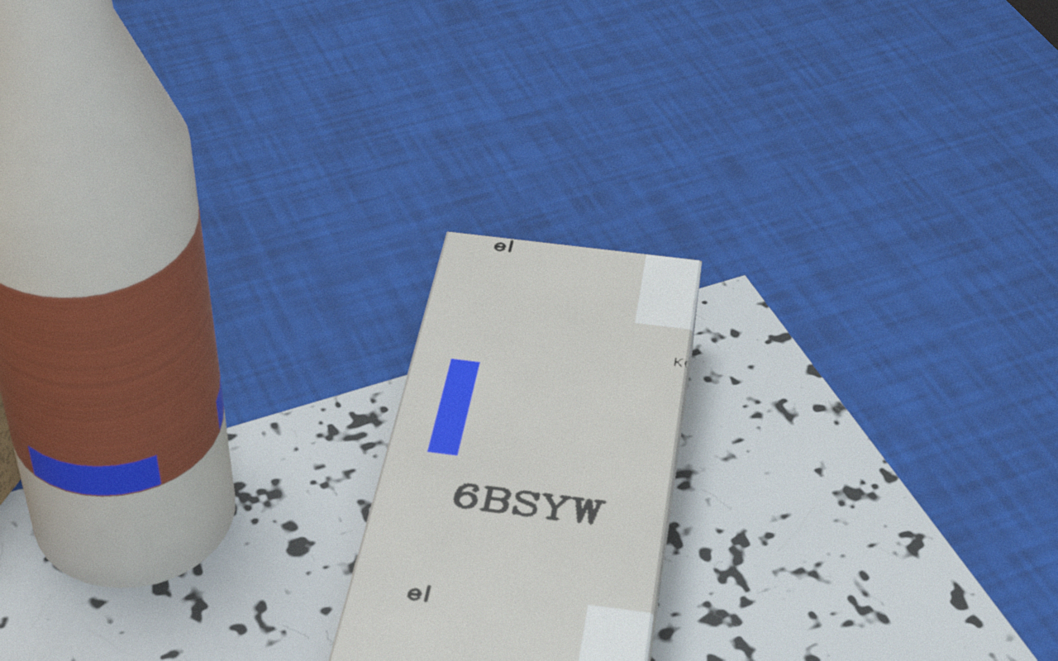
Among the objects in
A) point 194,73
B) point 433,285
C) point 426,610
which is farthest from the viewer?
point 194,73

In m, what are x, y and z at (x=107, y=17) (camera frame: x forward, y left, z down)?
(0.478, 0.100, -0.074)

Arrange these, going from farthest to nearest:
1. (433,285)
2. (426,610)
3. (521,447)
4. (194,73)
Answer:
1. (194,73)
2. (433,285)
3. (521,447)
4. (426,610)

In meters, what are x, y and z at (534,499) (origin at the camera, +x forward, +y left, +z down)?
(0.561, -0.001, 0.047)

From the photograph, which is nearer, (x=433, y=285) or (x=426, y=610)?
(x=426, y=610)

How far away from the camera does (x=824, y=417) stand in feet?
2.09

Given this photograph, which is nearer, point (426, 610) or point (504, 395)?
point (426, 610)

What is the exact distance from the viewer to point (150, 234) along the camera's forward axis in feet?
1.65

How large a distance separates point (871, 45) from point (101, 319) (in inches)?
14.88

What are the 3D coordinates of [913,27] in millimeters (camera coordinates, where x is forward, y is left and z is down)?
(791, -150, -118)

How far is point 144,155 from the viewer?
19.39 inches

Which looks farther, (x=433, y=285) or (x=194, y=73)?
(x=194, y=73)

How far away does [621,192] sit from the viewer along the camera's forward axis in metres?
0.72

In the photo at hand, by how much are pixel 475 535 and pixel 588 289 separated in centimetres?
10.4

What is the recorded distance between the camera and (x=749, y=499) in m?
0.61

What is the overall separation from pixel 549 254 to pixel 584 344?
42 millimetres

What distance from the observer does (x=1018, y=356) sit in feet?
2.17

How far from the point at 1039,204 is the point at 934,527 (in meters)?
0.16

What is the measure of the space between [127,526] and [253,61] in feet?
0.84

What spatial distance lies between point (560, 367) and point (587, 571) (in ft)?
0.25

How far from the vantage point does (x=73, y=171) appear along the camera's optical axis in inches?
19.03

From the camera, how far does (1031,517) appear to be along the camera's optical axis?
0.61m

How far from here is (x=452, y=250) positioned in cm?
63.4
